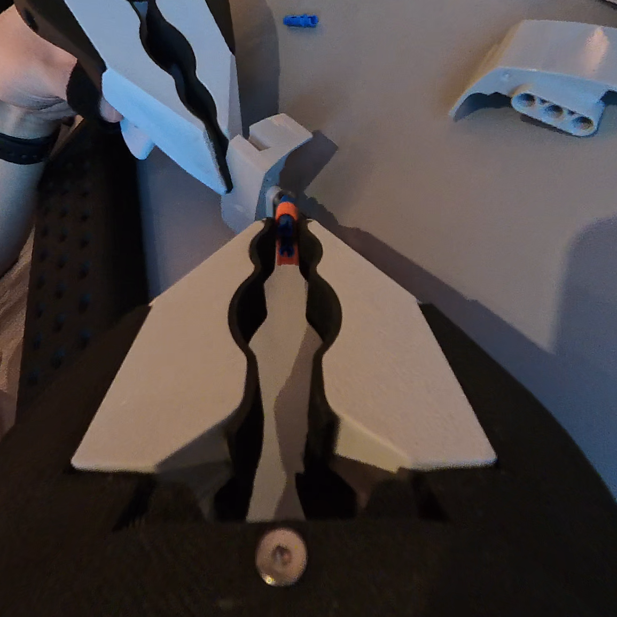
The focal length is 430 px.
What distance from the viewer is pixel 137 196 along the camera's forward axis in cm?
26.0

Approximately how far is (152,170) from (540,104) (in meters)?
0.221

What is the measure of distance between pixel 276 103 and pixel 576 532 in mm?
205

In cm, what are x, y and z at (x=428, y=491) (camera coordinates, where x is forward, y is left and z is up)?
(6.6, -1.7, -2.5)

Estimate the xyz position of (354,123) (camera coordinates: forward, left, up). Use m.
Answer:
(0.175, -0.019, 0.079)

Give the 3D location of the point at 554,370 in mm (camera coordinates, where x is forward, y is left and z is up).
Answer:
(116, -63, -15)

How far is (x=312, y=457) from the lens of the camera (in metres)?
0.150

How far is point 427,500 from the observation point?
0.065m

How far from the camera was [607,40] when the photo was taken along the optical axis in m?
0.115

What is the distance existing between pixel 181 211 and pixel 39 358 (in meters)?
0.112

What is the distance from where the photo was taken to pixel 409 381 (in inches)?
3.15

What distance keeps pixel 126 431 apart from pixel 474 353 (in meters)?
0.064

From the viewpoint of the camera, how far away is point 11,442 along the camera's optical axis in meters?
0.068

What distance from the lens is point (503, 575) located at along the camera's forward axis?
54mm

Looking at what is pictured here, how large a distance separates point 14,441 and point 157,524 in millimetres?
30

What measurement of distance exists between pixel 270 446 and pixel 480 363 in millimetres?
97

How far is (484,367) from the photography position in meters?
0.083

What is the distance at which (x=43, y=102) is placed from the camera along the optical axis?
0.225m
